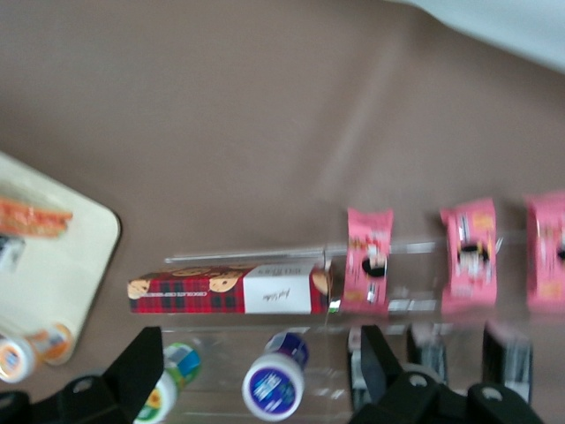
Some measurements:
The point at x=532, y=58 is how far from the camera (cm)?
42.9 centimeters.
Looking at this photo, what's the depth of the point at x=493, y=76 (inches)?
17.2 inches.
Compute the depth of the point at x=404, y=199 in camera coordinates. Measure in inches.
17.9 inches.
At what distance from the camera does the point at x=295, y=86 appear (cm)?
48.4 centimeters.
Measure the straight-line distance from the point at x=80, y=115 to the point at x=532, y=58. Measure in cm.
65.8 centimeters.
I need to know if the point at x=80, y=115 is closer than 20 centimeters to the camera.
No.
